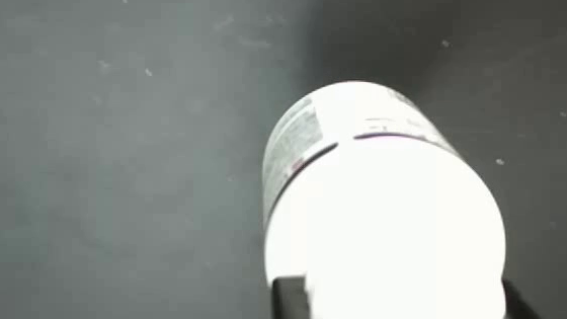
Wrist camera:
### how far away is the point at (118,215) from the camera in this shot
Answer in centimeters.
approximately 33.1 cm

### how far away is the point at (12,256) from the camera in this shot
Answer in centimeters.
approximately 33.8 cm

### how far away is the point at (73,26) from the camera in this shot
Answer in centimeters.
approximately 30.8 cm

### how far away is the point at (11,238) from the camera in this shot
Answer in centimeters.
approximately 33.5 cm

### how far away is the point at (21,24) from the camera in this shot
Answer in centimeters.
approximately 30.7 cm

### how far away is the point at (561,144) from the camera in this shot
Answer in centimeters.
approximately 32.0 cm

